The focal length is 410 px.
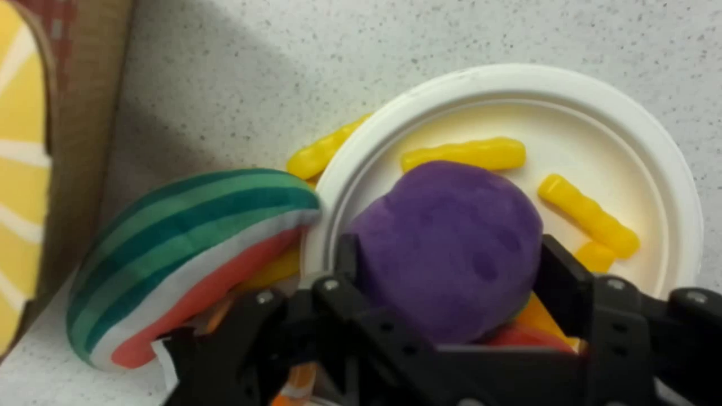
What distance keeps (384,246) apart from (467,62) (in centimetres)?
9.3

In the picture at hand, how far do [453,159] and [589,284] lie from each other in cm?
7.4

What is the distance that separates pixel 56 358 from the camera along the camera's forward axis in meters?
0.226

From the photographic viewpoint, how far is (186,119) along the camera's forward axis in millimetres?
191

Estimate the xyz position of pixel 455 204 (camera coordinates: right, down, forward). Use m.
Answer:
(0.032, 0.000, 0.144)

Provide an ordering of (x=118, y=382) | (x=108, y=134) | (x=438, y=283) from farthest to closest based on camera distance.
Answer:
(x=118, y=382) → (x=108, y=134) → (x=438, y=283)

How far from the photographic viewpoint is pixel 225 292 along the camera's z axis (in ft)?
0.533

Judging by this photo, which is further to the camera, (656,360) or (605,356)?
(656,360)

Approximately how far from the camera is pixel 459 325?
14.0 cm

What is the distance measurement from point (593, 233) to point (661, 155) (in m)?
0.042

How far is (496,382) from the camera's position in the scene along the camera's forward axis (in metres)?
0.086

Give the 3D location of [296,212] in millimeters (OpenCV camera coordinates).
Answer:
(-25, 3, 155)

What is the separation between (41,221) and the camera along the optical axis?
0.263ft

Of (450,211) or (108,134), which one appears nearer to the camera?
(450,211)

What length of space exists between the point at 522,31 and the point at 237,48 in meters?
0.123

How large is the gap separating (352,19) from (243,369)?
0.482 ft

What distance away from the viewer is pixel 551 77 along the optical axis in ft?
0.541

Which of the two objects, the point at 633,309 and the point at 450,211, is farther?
the point at 450,211

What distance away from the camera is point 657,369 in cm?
11.6

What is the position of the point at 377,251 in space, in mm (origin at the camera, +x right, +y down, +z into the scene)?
(5, 17, 147)

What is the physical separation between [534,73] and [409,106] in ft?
0.169

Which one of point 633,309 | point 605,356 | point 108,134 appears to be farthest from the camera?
point 108,134

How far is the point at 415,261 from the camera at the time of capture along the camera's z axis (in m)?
0.141
